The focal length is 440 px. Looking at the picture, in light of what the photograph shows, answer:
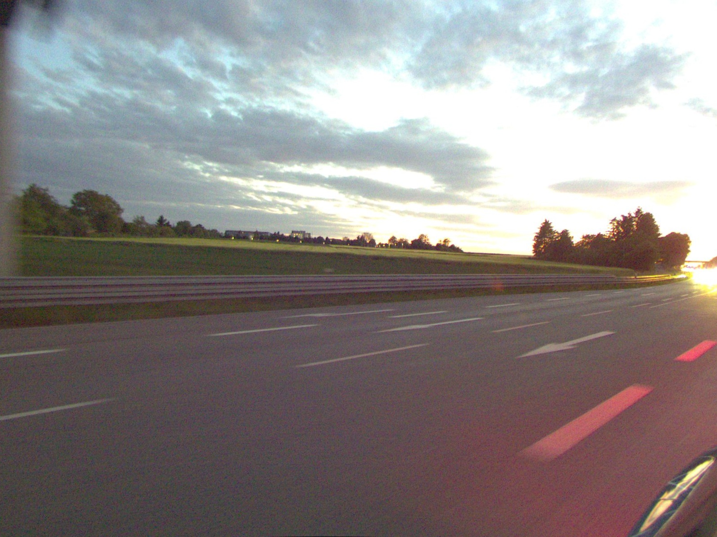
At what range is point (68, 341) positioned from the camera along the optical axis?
8.21m

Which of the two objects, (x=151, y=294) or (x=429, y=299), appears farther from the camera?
(x=429, y=299)

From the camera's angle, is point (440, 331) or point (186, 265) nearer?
point (440, 331)

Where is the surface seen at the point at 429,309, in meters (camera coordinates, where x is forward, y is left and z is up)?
(16.14, -2.49, -1.40)

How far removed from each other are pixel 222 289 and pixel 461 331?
7922mm

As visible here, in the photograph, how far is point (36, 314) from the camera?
10815mm

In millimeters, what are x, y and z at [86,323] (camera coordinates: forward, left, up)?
(10796, 6886, -1353)

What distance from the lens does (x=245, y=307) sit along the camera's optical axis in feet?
50.4

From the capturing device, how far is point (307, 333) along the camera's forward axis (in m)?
9.84

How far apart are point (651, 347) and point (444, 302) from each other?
1072cm

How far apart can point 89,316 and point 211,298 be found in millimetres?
3607

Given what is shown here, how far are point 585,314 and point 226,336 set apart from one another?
11884 millimetres

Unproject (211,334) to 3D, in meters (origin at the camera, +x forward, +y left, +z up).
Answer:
(9.32, 3.16, -1.37)

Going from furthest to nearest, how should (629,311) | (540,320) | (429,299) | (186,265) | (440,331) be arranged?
(186,265) → (429,299) → (629,311) → (540,320) → (440,331)

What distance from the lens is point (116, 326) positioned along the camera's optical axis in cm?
1046

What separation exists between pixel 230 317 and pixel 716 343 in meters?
11.3

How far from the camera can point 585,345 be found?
9063 millimetres

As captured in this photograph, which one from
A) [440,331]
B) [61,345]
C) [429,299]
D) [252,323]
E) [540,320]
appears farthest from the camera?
[429,299]

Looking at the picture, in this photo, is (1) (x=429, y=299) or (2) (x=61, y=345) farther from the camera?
(1) (x=429, y=299)

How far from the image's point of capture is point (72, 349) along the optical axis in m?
7.43

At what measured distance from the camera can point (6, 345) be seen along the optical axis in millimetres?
7636

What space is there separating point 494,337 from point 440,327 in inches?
62.7

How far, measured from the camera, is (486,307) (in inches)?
688
